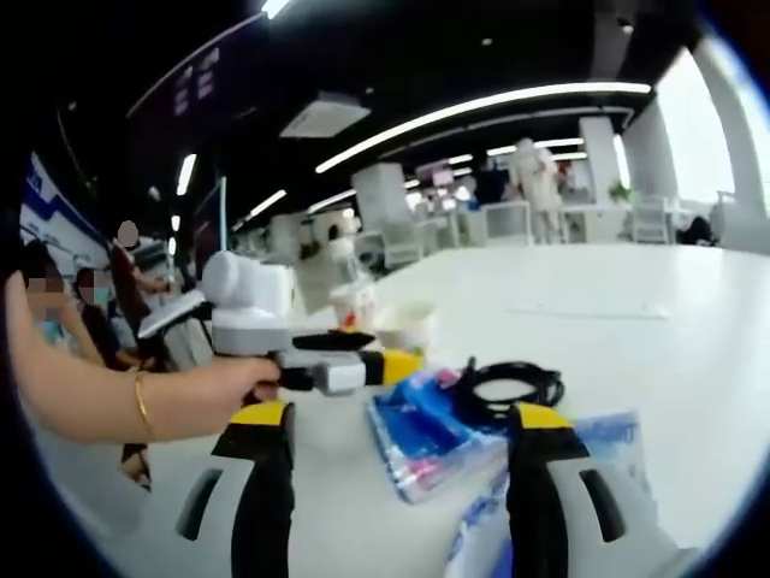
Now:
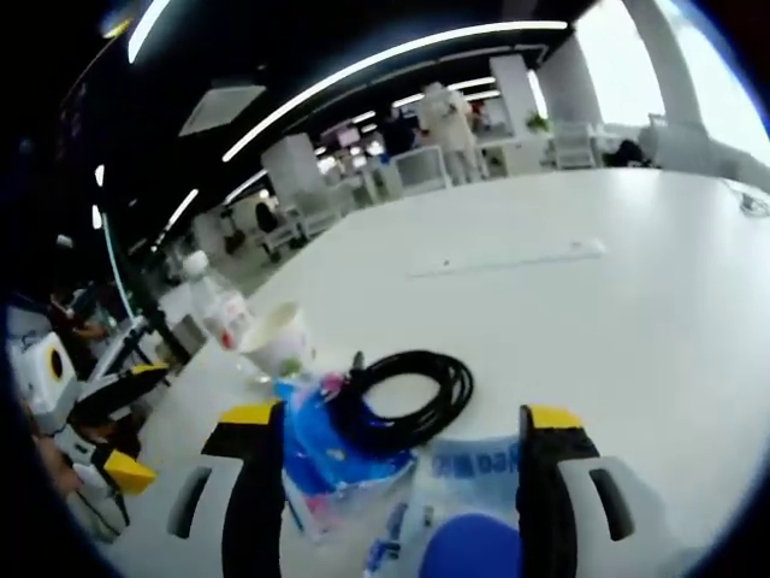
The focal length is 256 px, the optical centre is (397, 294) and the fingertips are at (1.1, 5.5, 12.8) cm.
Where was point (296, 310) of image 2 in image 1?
[431, 310]
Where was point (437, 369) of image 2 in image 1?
[536, 378]
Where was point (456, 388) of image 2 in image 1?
[551, 389]
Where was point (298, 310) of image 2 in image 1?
[433, 311]
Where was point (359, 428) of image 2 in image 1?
[470, 409]
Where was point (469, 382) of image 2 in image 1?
[561, 389]
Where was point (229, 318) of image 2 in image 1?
[361, 302]
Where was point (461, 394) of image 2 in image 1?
[557, 393]
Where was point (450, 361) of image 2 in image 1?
[548, 374]
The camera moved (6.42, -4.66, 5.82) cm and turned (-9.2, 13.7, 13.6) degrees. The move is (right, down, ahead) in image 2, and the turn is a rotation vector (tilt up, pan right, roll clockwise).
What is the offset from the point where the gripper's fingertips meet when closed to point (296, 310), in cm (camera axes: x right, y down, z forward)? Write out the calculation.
Match in image 1: (431, 310)
Lens distortion: too large to triangulate
Depth ≈ 23.0 cm
Right of the camera ≈ -9.6 cm
Down from the camera ≈ 1.5 cm
From the fingertips = (right, down, depth) - fingertips = (-9.6, 1.5, 23.0) - (1.1, 5.5, 12.8) = (-10.7, -4.0, 10.2) cm
Is that point where the fingertips would close? no
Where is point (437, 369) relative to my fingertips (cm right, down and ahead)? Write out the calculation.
Match in image 1: (536, 378)
Lens distortion: too large to triangulate
Depth ≈ 20.5 cm
Right of the camera ≈ 3.3 cm
Down from the camera ≈ 6.2 cm
From the fingertips = (right, down, depth) - fingertips = (3.3, 6.2, 20.5) - (1.1, 5.5, 12.8) = (2.2, 0.7, 7.7) cm
Is that point where the fingertips would close? no
